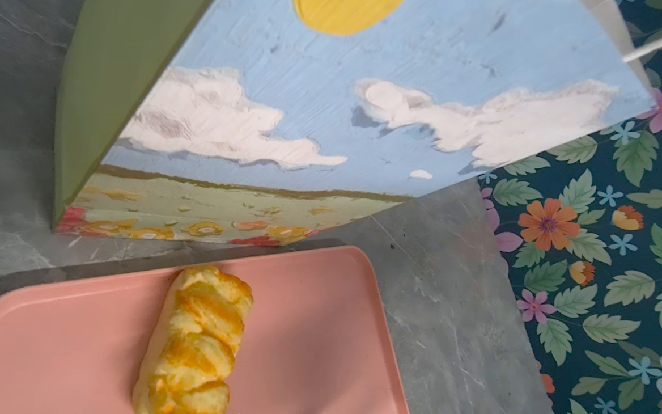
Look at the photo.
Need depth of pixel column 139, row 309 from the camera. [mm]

250 mm.

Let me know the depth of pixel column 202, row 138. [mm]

Maybe 146 mm.

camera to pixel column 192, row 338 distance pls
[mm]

Its depth is about 238 mm.

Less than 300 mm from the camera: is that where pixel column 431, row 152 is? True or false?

true

